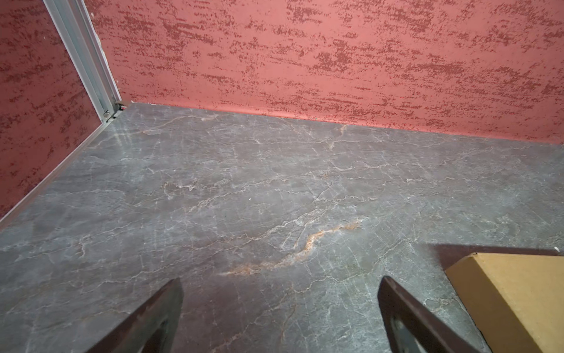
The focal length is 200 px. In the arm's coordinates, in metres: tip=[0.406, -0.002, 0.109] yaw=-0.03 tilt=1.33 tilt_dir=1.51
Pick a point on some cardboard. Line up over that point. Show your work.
Cardboard: at (510, 288)
Where the gripper would land: (262, 344)
Gap right in the image ≈ 0.225 m
Gap up in the image ≈ 0.035 m
Image right, in the arm's axes = (cos(yaw), sin(yaw)) = (cos(-0.03), sin(-0.03)) = (1.000, -0.030)
Image up, in the arm's axes = (-sin(yaw), cos(yaw)) = (0.030, 1.000)
Move = gap right × image right + gap up × image up = 0.225 × (1.000, -0.030) + 0.035 × (0.030, 1.000) = (0.226, 0.028) m
Goal = tip + move = (0.406, -0.002) + (0.226, 0.028) = (0.632, 0.026) m
Distance to move = √(0.226² + 0.028²) = 0.228 m
Lined up already (within 0.02 m)? 0.228 ≥ 0.02, so no
